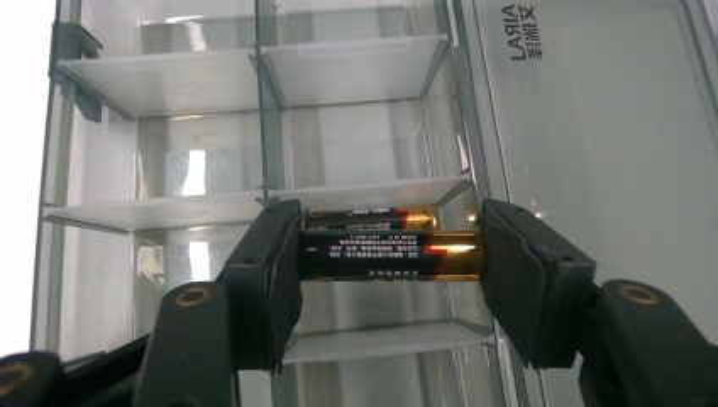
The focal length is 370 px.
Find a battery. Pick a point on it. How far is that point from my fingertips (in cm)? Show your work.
Where the fingertips would meet: pixel (387, 225), depth: about 11.2 cm
Battery: pixel (392, 255), depth: about 8.4 cm
Ahead = object depth - fingertip depth = 8.4 - 11.2 = -2.8 cm
Right of the fingertips: about -0.1 cm
Down from the fingertips: about 0.5 cm
Straight-line distance = sqrt(ahead^2 + right^2 + down^2) = sqrt((-2.8)^2 + (-0.1)^2 + 0.5^2) = 2.8 cm
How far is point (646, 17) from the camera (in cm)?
17.3
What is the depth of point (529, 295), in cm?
6.9
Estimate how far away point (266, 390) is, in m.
0.138
